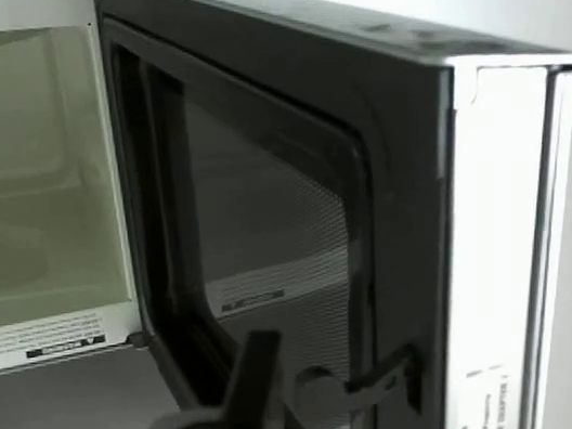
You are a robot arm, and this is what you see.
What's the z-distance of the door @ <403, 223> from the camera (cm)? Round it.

I'd say 20 cm.

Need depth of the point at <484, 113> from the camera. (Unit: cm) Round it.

Approximately 17 cm.

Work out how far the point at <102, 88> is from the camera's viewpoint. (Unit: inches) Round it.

Close to 21 in.

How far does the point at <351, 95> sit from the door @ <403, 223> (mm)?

Best guess: 37 mm.

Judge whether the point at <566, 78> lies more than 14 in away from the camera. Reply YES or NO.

NO

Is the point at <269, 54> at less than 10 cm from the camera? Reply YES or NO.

NO

